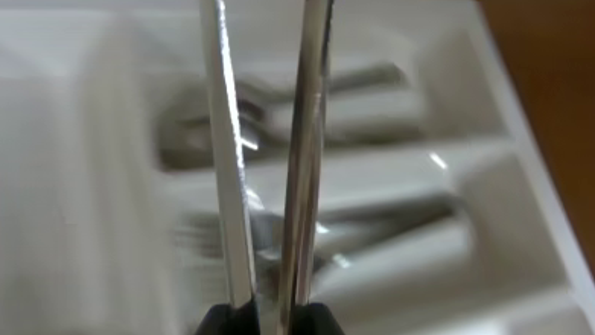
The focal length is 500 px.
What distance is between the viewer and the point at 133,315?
0.252 metres

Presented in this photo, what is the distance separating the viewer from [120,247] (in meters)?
0.262

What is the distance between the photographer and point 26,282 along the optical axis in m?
0.240

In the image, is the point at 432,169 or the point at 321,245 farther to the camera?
the point at 432,169

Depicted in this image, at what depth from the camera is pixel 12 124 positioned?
0.867ft

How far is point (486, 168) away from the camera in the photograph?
0.350m

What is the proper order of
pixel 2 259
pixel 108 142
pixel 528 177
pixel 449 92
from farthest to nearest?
pixel 449 92 > pixel 528 177 > pixel 108 142 > pixel 2 259

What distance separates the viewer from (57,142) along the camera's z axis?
27.0cm

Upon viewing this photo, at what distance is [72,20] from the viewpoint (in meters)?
0.255

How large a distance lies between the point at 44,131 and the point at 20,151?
0.055 feet

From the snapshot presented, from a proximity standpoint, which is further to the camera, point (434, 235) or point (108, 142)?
point (434, 235)

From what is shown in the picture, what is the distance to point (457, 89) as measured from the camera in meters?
0.371

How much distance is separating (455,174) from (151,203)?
21.8 centimetres

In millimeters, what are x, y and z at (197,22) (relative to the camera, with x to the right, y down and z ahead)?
(-59, -85, 283)

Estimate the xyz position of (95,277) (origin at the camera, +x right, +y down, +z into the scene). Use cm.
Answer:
(-10.5, 5.7, 25.3)

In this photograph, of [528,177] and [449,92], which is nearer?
[528,177]

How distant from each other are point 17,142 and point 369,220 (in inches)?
8.43

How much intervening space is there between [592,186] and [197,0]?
0.347 metres

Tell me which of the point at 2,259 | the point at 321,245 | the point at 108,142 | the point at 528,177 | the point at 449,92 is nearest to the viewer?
the point at 2,259

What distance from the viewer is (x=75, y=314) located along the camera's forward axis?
24.3cm

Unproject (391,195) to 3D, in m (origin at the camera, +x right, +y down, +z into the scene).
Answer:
(0.063, 0.019, 0.337)

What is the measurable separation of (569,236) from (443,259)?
0.261ft

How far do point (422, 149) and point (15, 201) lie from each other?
0.827 ft
